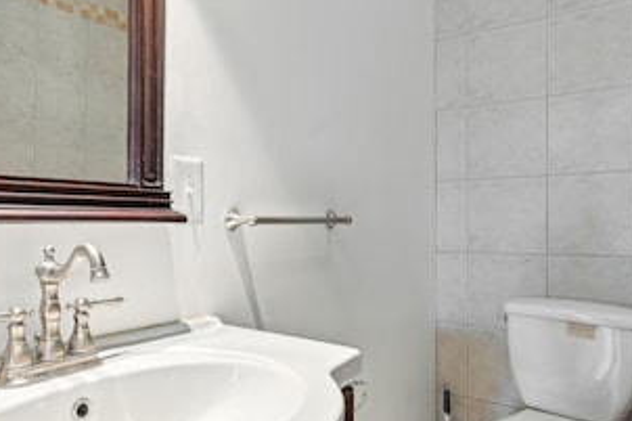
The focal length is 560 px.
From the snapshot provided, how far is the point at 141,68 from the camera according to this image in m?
1.07

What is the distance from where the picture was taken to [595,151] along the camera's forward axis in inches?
78.7

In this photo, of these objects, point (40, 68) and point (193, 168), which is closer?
point (40, 68)

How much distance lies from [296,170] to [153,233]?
506 mm

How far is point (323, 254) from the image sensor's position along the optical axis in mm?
1621

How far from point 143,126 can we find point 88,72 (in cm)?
14

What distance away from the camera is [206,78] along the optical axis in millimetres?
1230

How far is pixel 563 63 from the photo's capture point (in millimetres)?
2052

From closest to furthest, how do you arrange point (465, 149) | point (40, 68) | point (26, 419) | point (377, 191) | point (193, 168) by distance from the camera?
point (26, 419) → point (40, 68) → point (193, 168) → point (377, 191) → point (465, 149)

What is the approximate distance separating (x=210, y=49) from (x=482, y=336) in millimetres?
1525

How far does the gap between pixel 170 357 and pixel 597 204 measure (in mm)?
1629

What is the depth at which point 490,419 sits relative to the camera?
215 cm

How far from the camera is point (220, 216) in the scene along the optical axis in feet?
4.17

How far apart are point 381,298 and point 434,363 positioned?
1.79ft

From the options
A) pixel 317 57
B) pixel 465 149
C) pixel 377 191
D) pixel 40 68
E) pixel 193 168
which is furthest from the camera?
pixel 465 149

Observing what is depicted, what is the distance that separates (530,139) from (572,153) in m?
0.15

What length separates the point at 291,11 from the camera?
150cm

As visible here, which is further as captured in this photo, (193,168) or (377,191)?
(377,191)

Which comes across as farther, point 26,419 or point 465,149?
point 465,149

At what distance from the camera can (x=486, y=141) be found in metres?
2.18

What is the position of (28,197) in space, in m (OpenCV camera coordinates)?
(-0.48, -0.02, 0.89)

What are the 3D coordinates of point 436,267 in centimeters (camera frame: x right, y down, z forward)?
(47, 22, 229)

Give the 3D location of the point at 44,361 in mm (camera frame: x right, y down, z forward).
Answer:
(-408, 225, 812)
